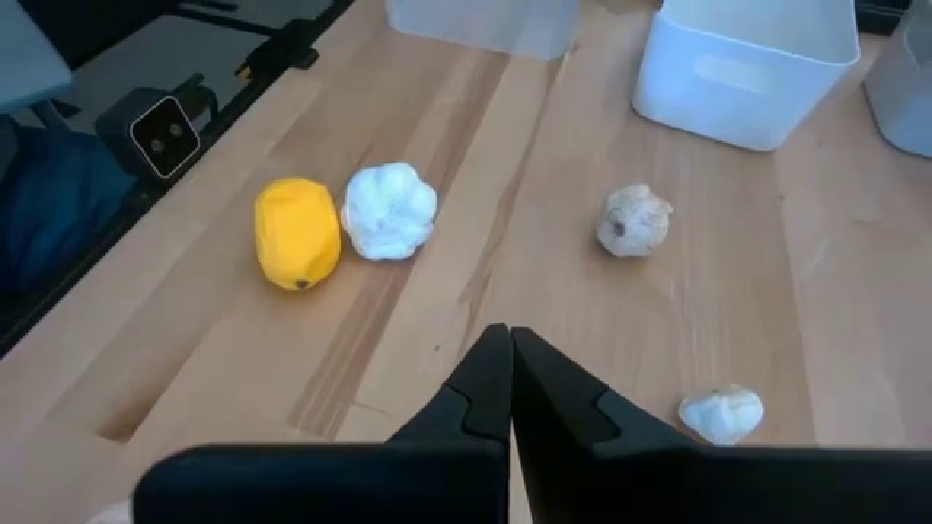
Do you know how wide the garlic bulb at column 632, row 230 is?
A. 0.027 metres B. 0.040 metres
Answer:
B
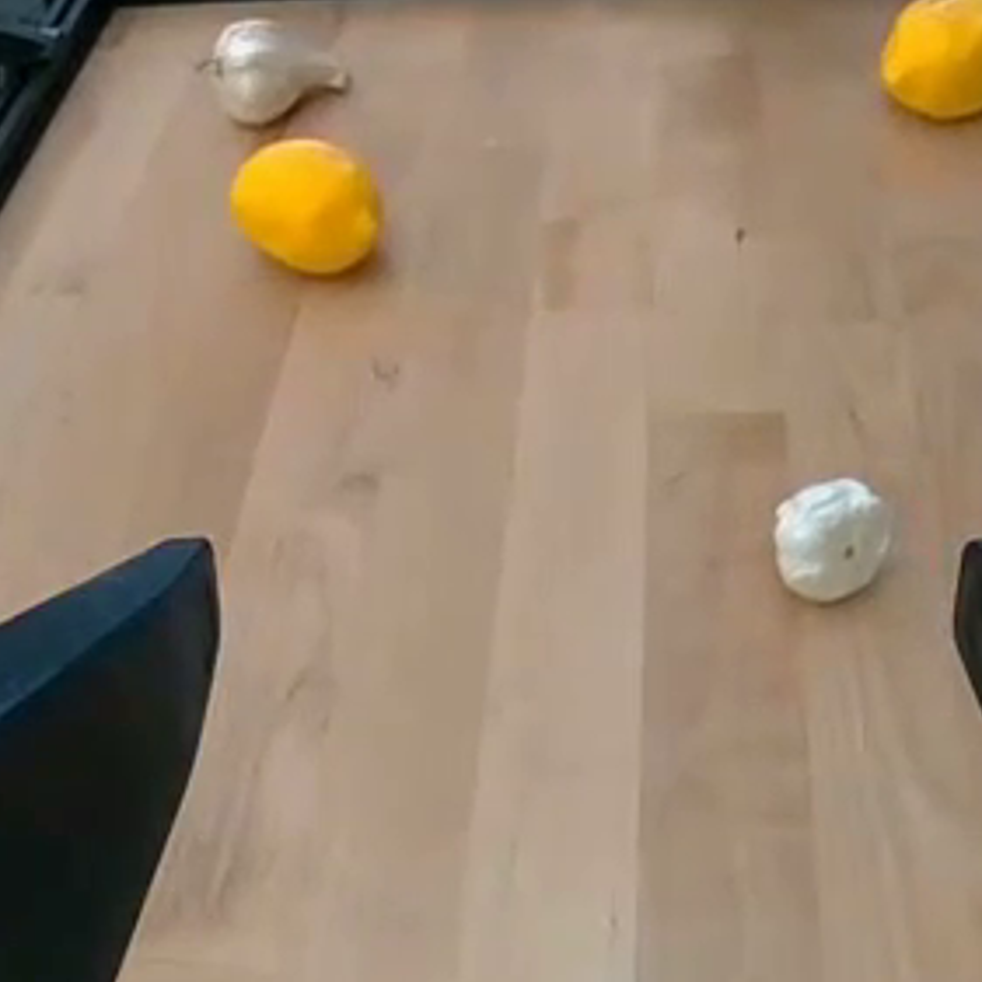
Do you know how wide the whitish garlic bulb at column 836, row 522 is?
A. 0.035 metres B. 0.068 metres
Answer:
A
